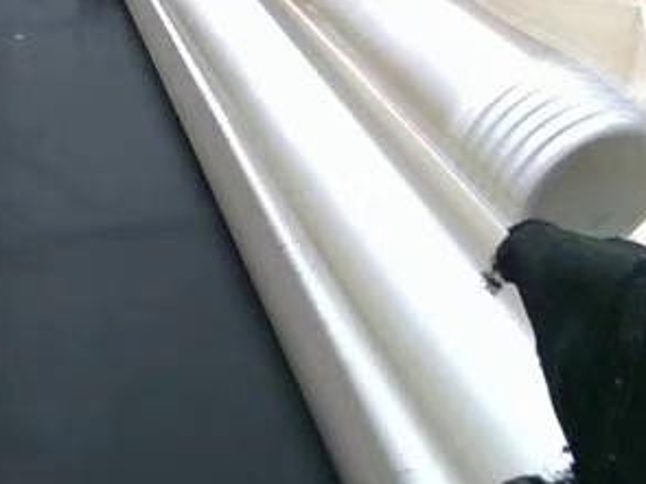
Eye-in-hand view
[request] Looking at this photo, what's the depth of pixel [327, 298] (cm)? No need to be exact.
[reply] 23 cm.
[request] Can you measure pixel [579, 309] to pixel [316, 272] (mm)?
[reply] 146 mm.
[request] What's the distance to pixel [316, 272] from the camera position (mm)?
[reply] 240 mm.
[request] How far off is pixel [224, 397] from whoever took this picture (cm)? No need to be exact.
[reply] 23 cm.
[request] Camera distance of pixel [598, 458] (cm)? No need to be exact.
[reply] 9 cm.
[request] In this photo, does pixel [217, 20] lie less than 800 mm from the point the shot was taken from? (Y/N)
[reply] Y.
